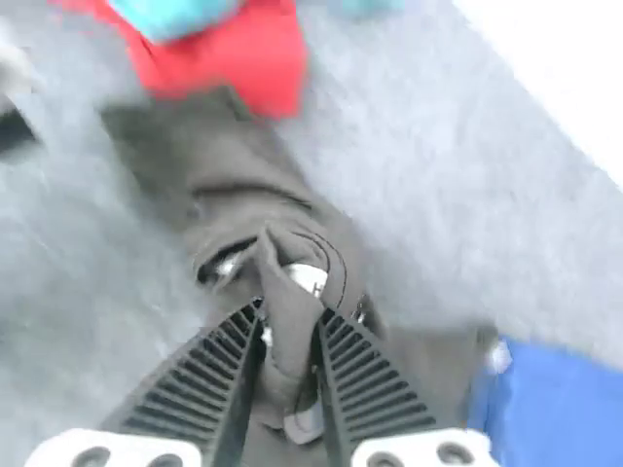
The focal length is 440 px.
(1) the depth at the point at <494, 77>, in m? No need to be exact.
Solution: 0.38 m.
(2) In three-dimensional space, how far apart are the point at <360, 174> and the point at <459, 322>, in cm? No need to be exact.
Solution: 13 cm.
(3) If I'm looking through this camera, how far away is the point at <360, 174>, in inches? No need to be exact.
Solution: 13 in.
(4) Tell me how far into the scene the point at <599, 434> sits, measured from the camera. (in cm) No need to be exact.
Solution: 33 cm.
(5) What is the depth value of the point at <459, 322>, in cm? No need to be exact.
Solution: 33 cm.
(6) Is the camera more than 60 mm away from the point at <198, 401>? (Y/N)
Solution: Y.
